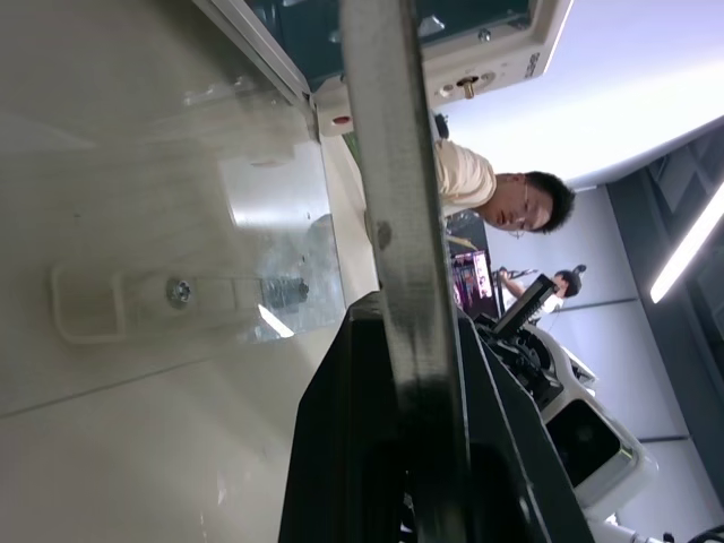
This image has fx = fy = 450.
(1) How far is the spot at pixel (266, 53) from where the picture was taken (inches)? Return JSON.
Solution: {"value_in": 9.6}
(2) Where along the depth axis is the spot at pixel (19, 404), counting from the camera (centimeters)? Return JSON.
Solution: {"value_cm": 10.7}
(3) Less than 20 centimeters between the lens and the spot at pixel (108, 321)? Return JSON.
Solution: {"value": true}
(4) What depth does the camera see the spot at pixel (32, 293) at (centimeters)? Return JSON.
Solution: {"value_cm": 11.2}
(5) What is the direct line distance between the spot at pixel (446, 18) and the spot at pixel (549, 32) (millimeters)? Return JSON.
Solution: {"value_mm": 64}
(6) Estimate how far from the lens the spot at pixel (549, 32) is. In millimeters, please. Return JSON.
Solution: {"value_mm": 270}
